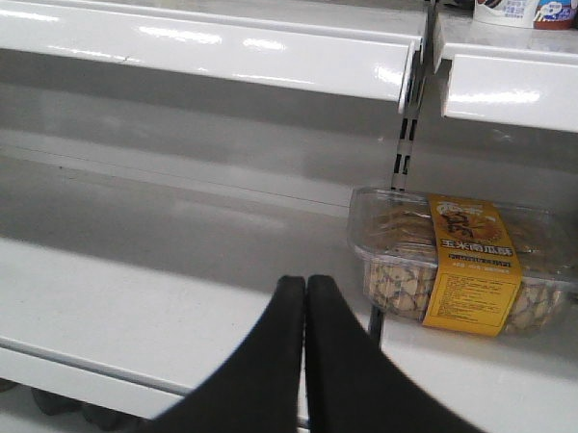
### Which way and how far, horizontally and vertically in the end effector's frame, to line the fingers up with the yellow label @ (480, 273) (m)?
right 0.159 m, down 0.153 m

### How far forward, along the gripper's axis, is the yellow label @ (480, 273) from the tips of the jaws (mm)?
approx. 276 mm

